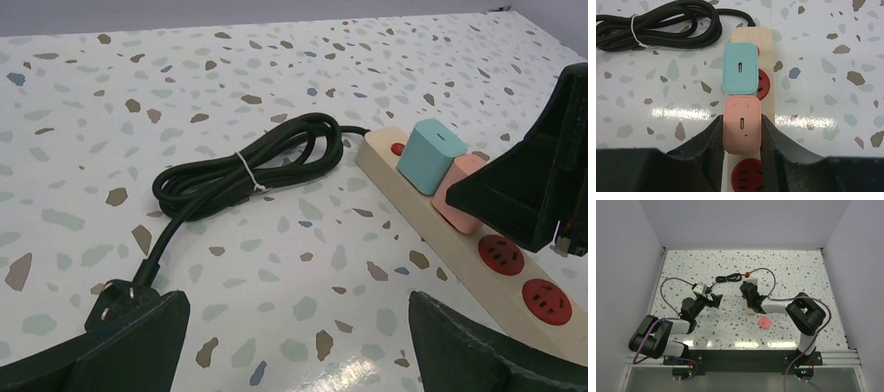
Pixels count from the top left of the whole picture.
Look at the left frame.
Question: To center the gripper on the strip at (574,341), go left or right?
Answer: right

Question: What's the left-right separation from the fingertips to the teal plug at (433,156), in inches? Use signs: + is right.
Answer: 4

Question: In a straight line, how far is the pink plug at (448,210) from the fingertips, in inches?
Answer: 7

